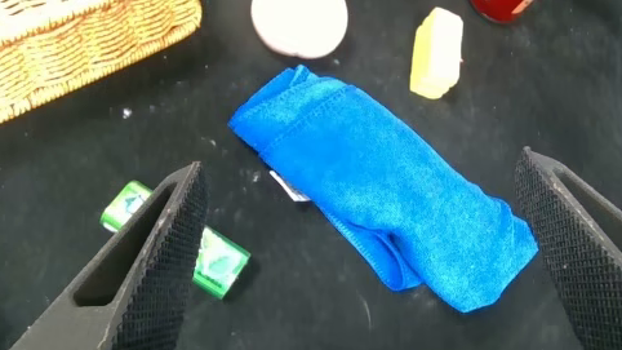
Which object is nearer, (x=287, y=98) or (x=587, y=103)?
(x=287, y=98)

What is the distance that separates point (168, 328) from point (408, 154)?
0.202 metres

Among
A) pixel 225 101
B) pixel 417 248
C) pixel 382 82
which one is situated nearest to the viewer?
pixel 417 248

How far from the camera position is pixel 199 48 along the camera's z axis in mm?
304

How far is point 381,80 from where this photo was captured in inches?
13.35

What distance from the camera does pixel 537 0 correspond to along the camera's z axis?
42.9cm

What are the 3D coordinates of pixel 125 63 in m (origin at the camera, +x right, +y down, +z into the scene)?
(-0.123, -0.074, 0.283)

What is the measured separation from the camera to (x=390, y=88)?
33.9 centimetres

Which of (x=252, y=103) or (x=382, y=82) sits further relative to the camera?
(x=382, y=82)

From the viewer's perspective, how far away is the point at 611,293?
78 mm

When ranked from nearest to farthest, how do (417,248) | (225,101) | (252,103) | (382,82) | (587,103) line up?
1. (417,248)
2. (252,103)
3. (225,101)
4. (382,82)
5. (587,103)

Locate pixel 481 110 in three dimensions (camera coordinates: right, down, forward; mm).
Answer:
(149, -56, 357)

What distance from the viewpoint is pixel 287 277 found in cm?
26.4

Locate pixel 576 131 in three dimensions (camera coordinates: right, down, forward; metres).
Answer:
(0.249, -0.041, 0.379)

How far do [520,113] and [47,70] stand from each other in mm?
362

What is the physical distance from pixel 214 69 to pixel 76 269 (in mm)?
157

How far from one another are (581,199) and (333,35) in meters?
0.247

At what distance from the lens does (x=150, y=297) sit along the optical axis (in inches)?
3.15

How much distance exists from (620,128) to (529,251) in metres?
0.240

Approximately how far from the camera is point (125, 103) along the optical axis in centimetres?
27.6

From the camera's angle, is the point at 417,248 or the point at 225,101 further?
the point at 225,101

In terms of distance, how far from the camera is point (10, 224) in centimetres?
23.4

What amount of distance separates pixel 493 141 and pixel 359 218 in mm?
168
